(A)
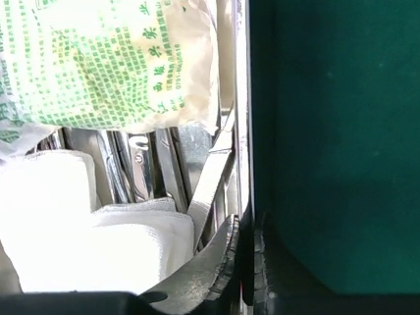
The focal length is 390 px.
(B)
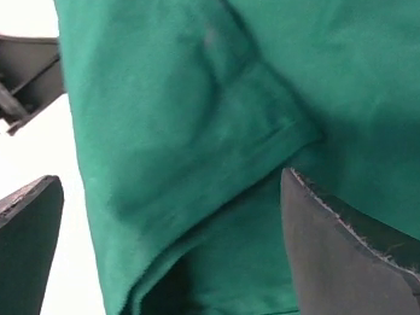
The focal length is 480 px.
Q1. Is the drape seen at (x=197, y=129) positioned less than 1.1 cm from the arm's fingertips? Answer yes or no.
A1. No.

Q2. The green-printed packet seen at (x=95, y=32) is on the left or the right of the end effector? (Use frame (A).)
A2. left

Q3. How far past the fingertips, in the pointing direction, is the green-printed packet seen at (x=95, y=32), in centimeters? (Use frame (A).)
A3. 3.9

